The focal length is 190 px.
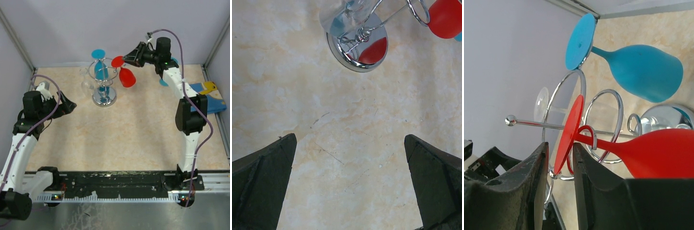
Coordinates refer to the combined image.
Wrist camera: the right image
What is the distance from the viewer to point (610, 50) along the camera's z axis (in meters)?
0.603

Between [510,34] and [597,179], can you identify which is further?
[510,34]

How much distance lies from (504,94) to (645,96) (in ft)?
1.914

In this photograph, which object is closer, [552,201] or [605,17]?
[605,17]

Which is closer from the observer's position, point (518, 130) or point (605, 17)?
point (605, 17)

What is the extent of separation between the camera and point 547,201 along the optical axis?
0.766 meters

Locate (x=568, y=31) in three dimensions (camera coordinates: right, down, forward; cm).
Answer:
(-4.3, -32.7, 73.4)

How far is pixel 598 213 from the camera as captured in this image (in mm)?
60

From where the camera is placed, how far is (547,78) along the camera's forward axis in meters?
0.774

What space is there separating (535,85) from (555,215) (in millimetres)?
516

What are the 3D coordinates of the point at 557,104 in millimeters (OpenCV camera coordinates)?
(-94, -47, 823)

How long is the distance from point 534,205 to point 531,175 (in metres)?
0.015

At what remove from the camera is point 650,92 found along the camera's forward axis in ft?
0.968

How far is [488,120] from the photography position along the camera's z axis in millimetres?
740

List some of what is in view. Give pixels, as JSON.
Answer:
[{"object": "blue glass", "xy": [643, 69]}, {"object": "red glass", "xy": [671, 153]}, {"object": "clear glass", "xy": [541, 104]}]

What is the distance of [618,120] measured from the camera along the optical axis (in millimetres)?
219

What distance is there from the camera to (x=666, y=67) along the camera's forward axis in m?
0.282

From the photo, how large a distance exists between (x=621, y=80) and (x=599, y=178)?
22.9cm
